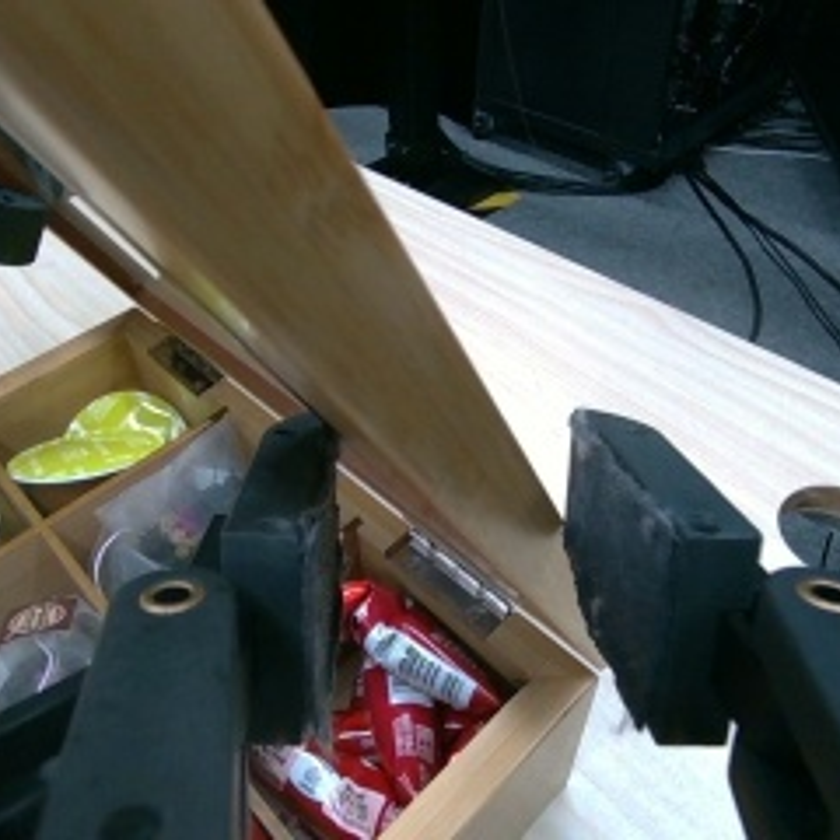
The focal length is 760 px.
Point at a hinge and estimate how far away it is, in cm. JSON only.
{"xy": [442, 572], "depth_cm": 21.5}
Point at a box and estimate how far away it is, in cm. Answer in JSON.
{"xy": [215, 204], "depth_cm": 5.2}
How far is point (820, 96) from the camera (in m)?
1.593
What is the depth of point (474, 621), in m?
0.203
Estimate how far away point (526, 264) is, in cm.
44.9
